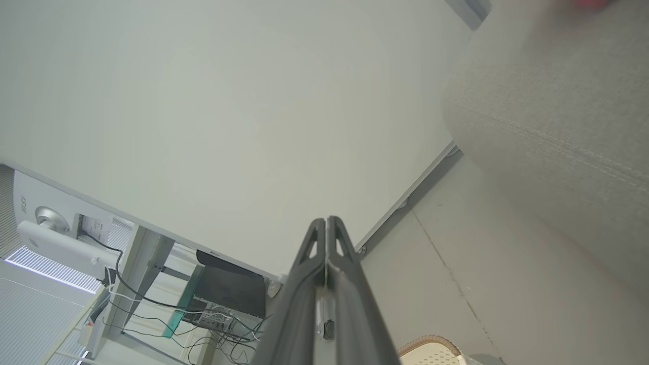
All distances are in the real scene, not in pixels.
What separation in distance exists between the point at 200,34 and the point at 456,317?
82.4 centimetres

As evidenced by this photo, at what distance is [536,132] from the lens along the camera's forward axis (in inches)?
8.26

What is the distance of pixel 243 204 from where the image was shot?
2.429 feet

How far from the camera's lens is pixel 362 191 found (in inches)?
29.71

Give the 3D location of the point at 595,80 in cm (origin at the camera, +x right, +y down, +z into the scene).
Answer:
(19.3, -7.3, 16.6)

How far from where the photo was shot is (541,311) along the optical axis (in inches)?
15.74

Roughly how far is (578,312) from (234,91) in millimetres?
774

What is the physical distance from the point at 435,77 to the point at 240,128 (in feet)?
1.686

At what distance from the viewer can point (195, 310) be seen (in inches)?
49.42

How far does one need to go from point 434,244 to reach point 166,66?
795 mm

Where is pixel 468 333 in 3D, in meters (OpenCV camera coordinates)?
(0.284, 0.298, 0.480)

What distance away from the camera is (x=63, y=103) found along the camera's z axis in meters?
0.557

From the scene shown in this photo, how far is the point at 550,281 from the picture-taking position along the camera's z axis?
41.0 centimetres

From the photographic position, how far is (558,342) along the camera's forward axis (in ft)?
1.181

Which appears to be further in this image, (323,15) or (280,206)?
(280,206)

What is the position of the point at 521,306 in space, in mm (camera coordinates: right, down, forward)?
(349, 221, 428)

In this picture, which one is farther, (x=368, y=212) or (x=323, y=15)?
(x=368, y=212)

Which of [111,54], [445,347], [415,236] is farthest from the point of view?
[415,236]

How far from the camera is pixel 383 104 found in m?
0.643

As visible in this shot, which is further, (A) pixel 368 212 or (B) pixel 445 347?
(A) pixel 368 212

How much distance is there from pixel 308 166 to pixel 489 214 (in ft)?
1.528

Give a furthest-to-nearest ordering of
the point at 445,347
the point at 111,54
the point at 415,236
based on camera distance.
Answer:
the point at 415,236 → the point at 111,54 → the point at 445,347

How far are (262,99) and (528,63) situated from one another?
52.5 cm
